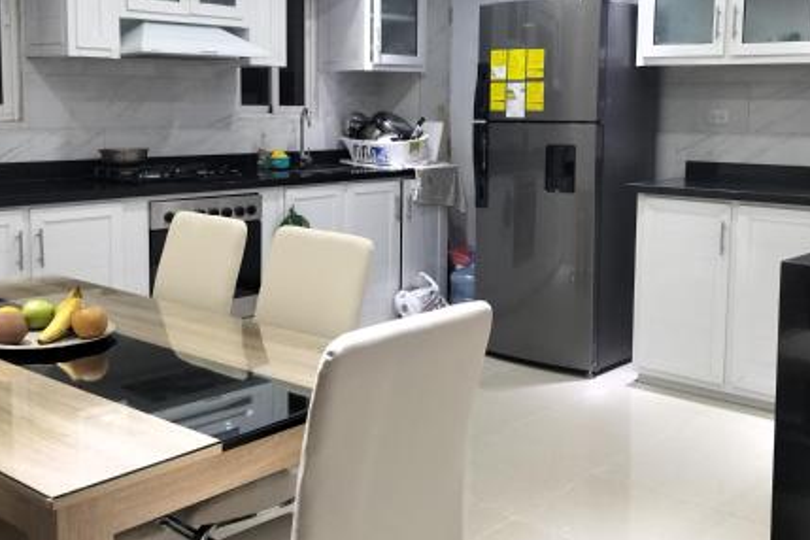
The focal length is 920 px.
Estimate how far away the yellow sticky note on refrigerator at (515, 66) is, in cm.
464.5
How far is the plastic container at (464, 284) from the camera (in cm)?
554.1
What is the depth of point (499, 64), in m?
4.74
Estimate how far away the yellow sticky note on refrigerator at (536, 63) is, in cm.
456.2
